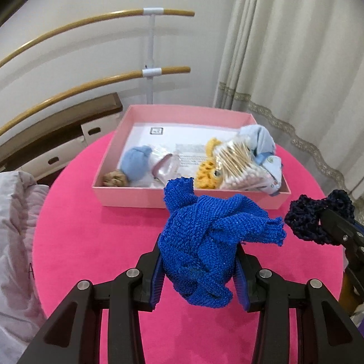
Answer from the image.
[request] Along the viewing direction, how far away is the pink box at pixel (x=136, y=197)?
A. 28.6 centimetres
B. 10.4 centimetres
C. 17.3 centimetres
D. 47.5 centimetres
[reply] A
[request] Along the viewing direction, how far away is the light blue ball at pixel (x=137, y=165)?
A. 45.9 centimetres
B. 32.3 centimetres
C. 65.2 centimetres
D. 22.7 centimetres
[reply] B
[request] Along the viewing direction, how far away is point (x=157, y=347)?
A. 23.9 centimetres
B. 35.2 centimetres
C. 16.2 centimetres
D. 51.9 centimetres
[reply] C
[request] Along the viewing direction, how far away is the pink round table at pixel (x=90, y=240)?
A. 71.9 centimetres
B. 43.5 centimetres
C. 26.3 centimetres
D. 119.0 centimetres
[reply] C
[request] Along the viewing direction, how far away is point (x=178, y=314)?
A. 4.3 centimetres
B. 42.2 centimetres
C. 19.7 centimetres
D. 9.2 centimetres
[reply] C
